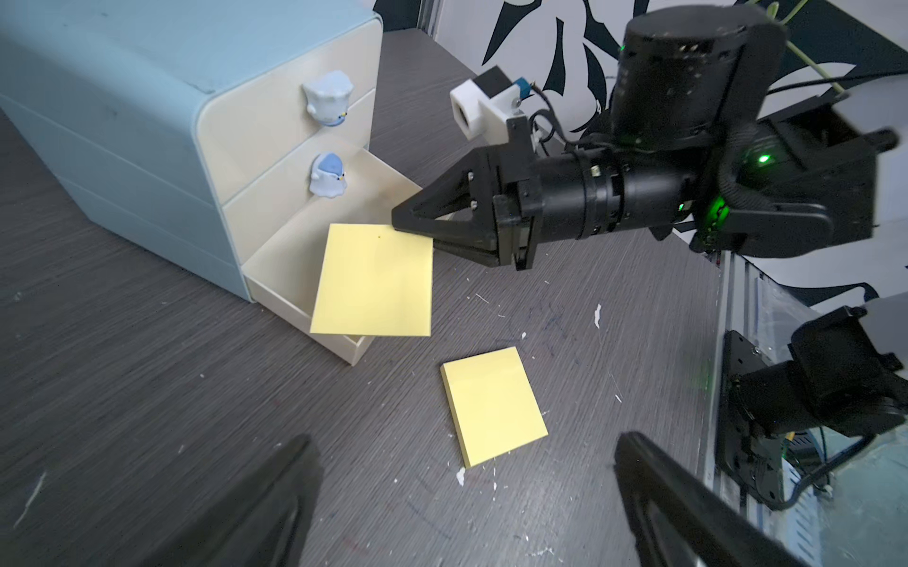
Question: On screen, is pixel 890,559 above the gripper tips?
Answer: No.

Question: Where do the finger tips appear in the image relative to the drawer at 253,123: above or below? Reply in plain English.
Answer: The finger tips appear below the drawer at 253,123 in the image.

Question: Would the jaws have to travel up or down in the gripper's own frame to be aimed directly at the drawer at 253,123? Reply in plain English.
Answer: To aim directly at the drawer at 253,123, the end effector must shift, in its own frame, up.

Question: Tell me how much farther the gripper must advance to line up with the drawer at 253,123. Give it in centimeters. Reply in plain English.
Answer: The gripper's remaining advance to be level with the drawer at 253,123 is 11.8 centimeters.

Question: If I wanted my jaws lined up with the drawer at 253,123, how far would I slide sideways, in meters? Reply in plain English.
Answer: To be in line with the drawer at 253,123, the fingertips should slide 0.108 meters to the left.

